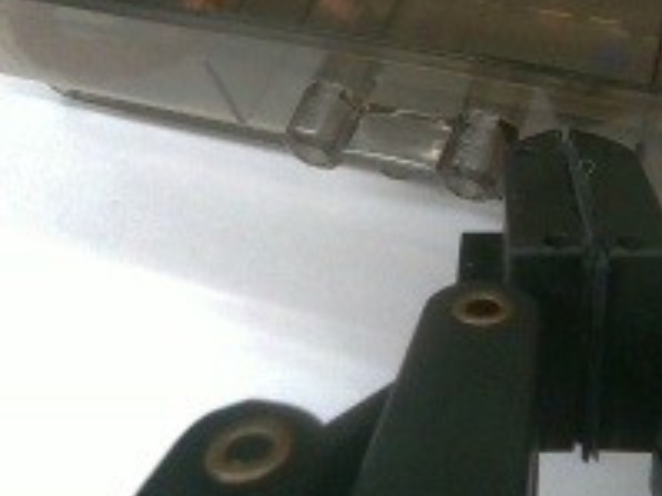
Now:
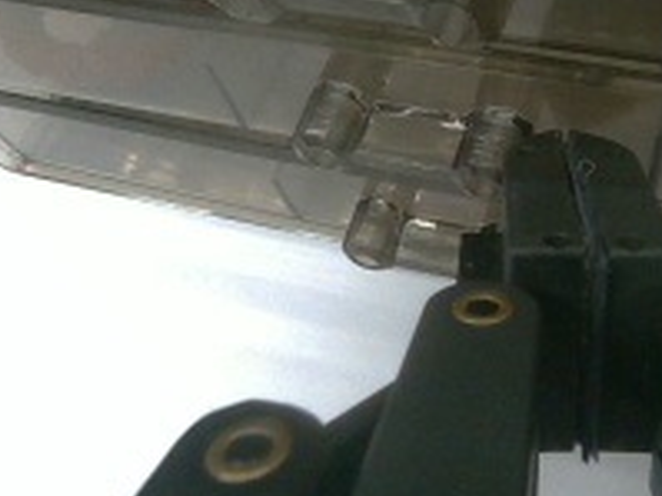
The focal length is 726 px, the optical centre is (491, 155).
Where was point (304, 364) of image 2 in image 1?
[327, 266]
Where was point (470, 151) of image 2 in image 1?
moved
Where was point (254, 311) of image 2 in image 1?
[283, 219]
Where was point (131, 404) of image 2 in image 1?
[169, 296]
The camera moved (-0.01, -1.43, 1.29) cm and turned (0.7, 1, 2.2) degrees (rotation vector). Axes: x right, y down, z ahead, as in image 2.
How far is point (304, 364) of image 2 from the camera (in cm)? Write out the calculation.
Same point in image 1: (327, 266)
Lens distortion: small
With the camera's turn undone = (327, 266) rotated by (-0.7, -1, -2.2) degrees = (318, 282)
Shift in y = 282 - 364 = -82 px
Pixels from centre = 282 - 155 = 127 px
Depth = (focal length * move down - pixels from centre * move ahead) / shift = (726 * (-1.43) - 127 * 1.29) / (-82) = (-1038.18 - 163.83) / (-82) = -1202.01 / (-82) = 14.7 cm
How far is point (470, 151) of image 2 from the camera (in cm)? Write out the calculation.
Same point in image 1: it moved, so can't triangulate
Depth ≈ 8.9 cm
